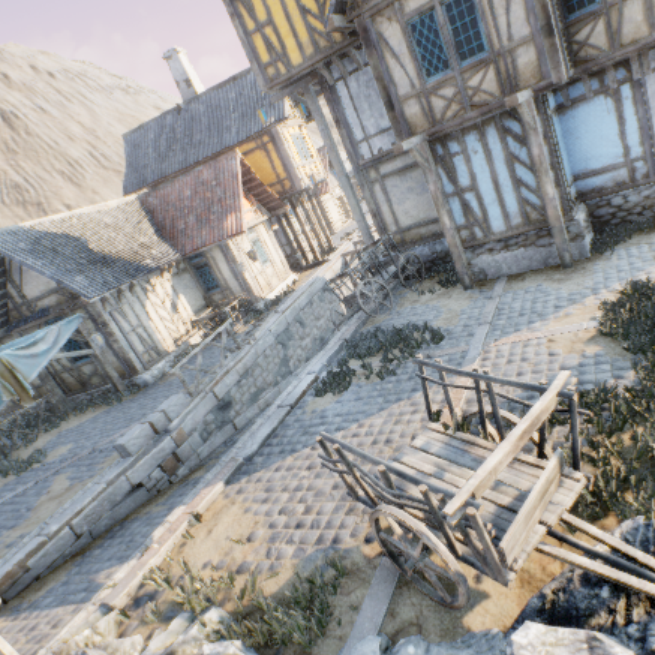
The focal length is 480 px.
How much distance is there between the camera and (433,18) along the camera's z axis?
10.5 meters

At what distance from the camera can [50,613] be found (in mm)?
7996

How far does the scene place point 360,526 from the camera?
20.2ft

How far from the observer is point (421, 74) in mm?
11149

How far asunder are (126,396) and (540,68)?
616 inches

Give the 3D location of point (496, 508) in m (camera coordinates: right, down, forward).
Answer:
(1.62, 1.73, 4.36)

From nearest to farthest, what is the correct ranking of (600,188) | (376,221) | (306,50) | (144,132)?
(600,188)
(306,50)
(376,221)
(144,132)

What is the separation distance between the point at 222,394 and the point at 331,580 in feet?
30.5

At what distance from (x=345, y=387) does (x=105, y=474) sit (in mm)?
5768

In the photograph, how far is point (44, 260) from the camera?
56.0 feet

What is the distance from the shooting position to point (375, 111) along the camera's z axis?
47.2ft

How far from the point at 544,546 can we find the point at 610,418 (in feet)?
8.97

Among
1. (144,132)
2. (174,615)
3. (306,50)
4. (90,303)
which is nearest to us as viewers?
(174,615)

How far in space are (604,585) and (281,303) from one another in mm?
18325

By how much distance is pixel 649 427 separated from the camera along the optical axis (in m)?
5.14

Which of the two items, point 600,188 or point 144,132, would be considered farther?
point 144,132

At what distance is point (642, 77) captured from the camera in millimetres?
10218

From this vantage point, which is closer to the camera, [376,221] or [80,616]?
[80,616]

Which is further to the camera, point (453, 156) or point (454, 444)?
point (453, 156)

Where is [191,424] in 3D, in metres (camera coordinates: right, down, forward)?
(-3.43, 2.54, 12.89)

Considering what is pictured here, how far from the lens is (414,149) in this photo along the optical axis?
11193 mm

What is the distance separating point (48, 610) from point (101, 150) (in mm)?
89281

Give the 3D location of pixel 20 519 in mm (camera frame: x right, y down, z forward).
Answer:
(-6698, 4273, 11464)
